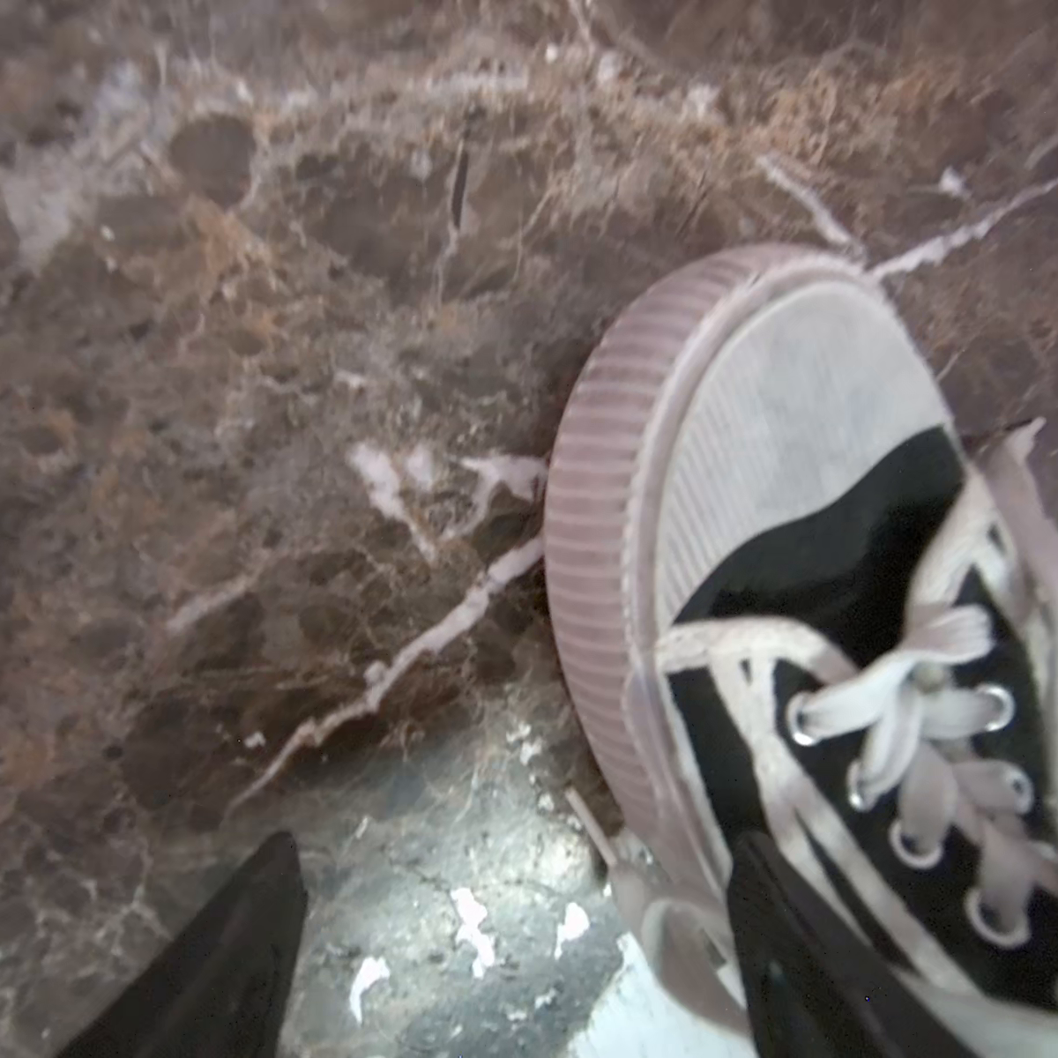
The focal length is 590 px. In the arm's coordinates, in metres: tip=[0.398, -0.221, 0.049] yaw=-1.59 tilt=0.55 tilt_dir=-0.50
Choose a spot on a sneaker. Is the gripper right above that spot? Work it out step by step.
Sneaker: at (813, 582)
Spot straight below the gripper: (455, 774)
Gap right in the image ≈ 0.061 m
Gap up in the image ≈ 0.041 m
Image right, in the arm's axes = (cos(yaw), sin(yaw)) = (cos(-1.59), sin(-1.59)) = (-0.019, -1.000)
Image up, in the arm's axes = (-sin(yaw), cos(yaw)) = (1.000, -0.019)
Move = gap right × image right + gap up × image up = 0.061 × (-0.019, -1.000) + 0.041 × (1.000, -0.019) = (0.040, -0.062) m
Target = tip + move = (0.398, -0.221) + (0.040, -0.062) = (0.438, -0.283) m
Length of the move = √(0.040² + (-0.062)²) = 0.074 m
Lined up (within 0.02 m)? 0.074 ≥ 0.02, so no
